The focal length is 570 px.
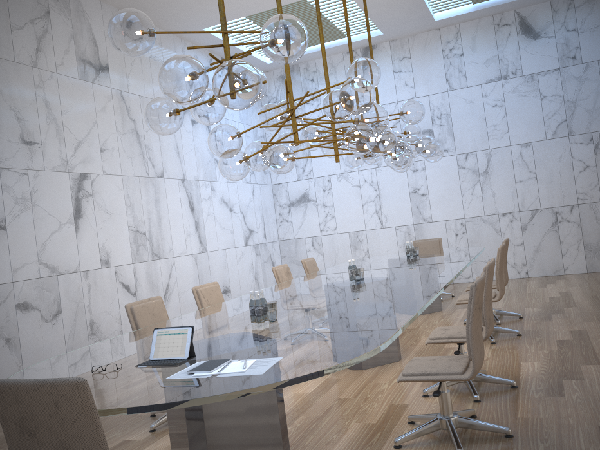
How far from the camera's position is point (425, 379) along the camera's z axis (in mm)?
3435

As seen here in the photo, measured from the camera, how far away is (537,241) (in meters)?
10.6

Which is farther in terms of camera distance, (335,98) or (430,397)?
(335,98)

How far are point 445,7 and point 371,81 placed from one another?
21.7 ft

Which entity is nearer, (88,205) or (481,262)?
(88,205)

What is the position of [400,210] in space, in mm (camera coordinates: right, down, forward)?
(2044, -288, 11591)

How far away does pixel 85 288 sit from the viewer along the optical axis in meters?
7.13

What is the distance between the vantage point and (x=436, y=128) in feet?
36.9

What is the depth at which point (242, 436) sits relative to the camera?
3.00 meters

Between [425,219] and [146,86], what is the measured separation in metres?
5.90

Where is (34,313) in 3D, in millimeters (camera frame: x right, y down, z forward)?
(-2968, 993, 6371)

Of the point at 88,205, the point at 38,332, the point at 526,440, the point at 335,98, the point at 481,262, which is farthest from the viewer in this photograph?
the point at 481,262

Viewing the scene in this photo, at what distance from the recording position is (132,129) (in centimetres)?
838

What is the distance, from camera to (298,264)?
1249cm

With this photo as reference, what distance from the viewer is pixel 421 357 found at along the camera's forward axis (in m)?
3.85

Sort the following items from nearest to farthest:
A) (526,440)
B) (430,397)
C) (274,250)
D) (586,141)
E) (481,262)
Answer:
(526,440), (430,397), (586,141), (481,262), (274,250)

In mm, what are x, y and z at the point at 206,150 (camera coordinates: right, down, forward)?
(-1673, -1332, 10248)

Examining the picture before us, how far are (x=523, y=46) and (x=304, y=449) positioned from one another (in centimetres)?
933

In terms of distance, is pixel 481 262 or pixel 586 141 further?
pixel 481 262

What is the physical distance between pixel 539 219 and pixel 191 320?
325 inches

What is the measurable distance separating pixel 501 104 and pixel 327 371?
9665 mm

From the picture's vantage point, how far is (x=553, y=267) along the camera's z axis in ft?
34.7

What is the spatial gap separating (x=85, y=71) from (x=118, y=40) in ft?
15.4
